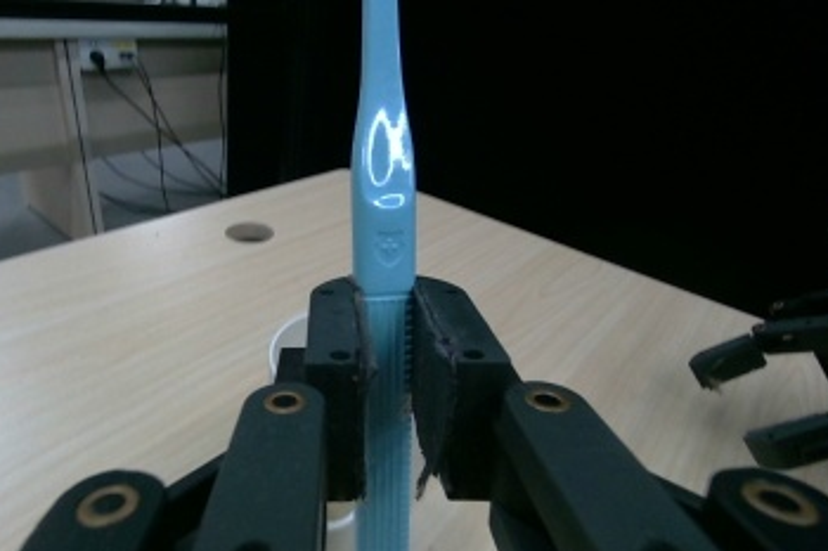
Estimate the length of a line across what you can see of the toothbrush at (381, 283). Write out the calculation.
True span ≈ 1.0 cm
Edge pixels: (358, 284), (412, 283)
Span in the image = √((412 - 358)² + (284 - 283)²) = 54 px
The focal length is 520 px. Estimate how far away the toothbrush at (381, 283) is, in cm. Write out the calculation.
Distance from the camera = focal length × true span / span in the image = 520 × 1.0 / 54 = 9.6 cm
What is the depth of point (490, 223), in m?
0.596
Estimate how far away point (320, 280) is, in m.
0.450
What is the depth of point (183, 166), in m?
1.659
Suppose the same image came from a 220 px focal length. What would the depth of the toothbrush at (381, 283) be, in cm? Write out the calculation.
Distance from the camera = focal length × true span / span in the image = 220 × 1.0 / 54 = 4.1 cm
